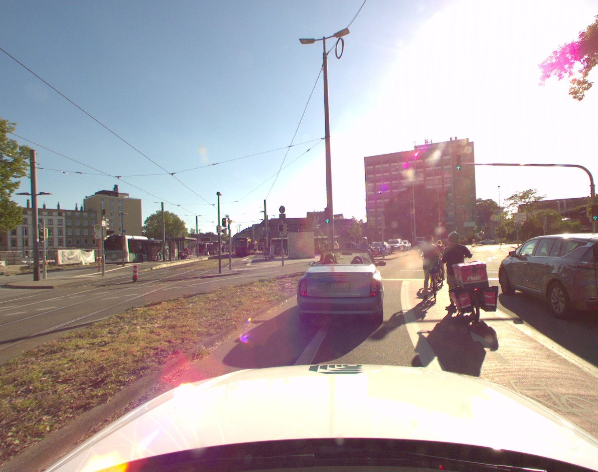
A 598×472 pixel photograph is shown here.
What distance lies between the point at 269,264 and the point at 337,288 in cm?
2111

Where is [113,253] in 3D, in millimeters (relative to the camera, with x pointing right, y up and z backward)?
(-18922, -1802, -35649)

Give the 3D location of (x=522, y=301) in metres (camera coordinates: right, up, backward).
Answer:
(5.53, -1.60, -7.47)

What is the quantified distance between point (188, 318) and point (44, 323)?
12.1ft

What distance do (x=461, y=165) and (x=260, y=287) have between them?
12.3m

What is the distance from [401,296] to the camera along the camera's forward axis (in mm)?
8866

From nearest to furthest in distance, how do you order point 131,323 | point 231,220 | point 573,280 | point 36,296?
1. point 573,280
2. point 131,323
3. point 36,296
4. point 231,220

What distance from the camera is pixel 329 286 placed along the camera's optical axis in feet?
19.4

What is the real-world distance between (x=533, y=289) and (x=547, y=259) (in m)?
1.03

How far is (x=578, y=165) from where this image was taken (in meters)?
15.3

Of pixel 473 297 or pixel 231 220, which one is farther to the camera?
pixel 231 220

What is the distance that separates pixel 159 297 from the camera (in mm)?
10880

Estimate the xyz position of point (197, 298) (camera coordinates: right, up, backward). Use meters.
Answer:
(-2.64, -1.64, -8.93)

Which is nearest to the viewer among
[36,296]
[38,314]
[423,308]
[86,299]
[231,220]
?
[423,308]

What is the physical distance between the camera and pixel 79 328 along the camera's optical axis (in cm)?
692

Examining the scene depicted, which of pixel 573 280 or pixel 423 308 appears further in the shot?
pixel 423 308

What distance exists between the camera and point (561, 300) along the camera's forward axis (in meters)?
5.75

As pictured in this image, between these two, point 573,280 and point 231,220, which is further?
point 231,220

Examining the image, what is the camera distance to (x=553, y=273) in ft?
19.4

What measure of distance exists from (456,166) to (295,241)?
2110 centimetres

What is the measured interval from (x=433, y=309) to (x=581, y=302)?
271 centimetres

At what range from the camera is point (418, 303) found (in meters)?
7.63

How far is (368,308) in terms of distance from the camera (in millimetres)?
5717
